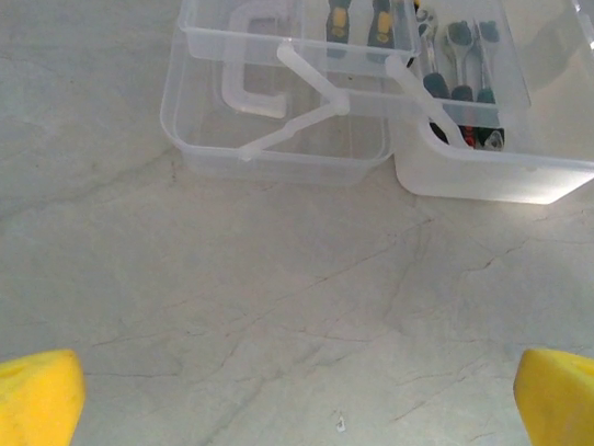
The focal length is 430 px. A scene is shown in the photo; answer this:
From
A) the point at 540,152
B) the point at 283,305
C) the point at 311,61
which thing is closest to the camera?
the point at 311,61

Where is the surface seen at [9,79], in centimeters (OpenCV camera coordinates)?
(-22.6, -11.3, 33.1)

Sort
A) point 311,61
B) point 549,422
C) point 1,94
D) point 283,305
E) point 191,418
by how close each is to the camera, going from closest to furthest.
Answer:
point 549,422 → point 311,61 → point 191,418 → point 283,305 → point 1,94

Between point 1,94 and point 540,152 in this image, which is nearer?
point 1,94

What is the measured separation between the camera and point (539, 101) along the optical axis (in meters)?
0.386

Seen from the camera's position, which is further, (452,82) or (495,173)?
(452,82)

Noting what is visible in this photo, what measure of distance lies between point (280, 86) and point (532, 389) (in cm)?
31.7

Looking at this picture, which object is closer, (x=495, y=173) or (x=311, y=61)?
(x=311, y=61)

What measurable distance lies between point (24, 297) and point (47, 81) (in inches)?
6.86

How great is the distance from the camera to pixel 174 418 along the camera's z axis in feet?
0.834

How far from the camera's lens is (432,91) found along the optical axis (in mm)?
362

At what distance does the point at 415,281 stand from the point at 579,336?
124 millimetres

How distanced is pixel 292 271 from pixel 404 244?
0.287ft

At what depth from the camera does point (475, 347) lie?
295mm

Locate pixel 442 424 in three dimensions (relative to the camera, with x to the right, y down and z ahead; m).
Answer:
(0.092, 0.127, 0.273)

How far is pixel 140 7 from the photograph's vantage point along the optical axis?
0.380 metres

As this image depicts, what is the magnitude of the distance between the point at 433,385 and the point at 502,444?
0.177 ft

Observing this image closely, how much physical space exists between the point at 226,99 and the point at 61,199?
144mm

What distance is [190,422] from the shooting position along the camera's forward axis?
254 mm

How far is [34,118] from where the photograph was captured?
0.320m

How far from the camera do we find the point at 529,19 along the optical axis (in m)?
0.406

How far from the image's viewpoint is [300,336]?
0.927ft

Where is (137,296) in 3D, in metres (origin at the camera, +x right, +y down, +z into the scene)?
(-0.103, 0.047, 0.279)
